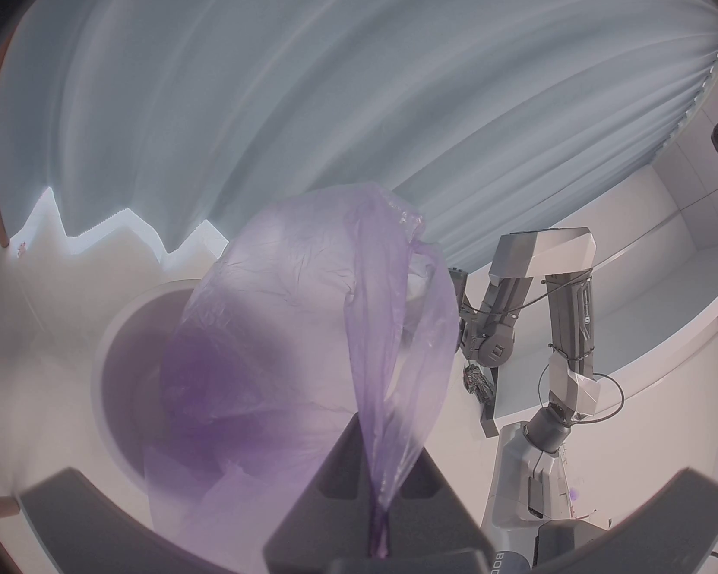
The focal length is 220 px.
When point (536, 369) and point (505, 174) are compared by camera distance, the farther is point (536, 369).
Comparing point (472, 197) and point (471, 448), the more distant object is point (471, 448).
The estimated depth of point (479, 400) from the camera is 1.240 meters.
